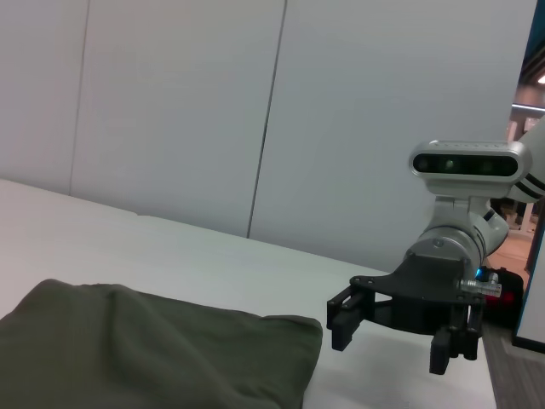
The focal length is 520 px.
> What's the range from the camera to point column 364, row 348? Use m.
approx. 0.509 m
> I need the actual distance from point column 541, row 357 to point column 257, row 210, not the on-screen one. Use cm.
approx. 151.7 cm
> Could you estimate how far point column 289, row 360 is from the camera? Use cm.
approx. 41.8 cm
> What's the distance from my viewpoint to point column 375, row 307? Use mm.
approx. 403 mm
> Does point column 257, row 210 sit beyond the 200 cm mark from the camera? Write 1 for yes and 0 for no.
0
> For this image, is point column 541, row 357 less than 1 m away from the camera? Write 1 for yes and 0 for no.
0
